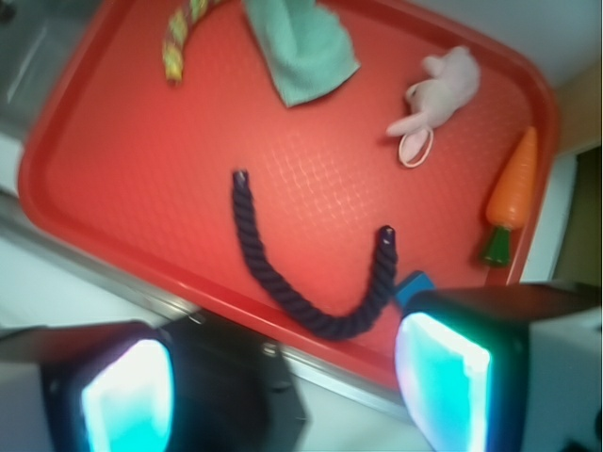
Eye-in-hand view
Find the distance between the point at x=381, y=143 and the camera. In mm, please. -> approx. 254 mm
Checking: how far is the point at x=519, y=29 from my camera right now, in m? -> approx. 0.241 m
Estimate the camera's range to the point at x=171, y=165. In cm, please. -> approx. 25.0 cm
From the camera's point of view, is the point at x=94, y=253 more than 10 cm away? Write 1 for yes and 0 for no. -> 1
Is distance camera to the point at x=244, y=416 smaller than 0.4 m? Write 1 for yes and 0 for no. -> 1
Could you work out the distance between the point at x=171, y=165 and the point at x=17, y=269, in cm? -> approx. 15.7 cm
